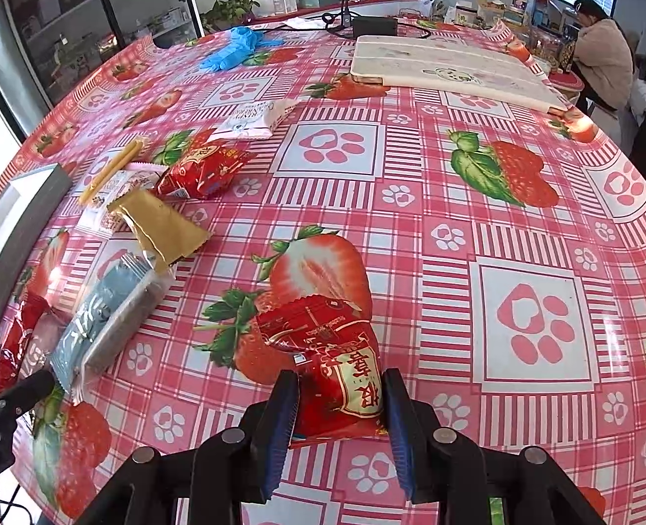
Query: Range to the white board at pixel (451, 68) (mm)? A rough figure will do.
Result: 272 mm.
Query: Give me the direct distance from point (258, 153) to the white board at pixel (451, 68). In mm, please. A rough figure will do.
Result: 240 mm.
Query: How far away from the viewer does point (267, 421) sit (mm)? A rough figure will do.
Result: 76 mm.
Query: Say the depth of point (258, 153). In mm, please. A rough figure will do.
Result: 214 mm.
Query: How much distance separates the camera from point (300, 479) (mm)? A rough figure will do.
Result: 99 mm.
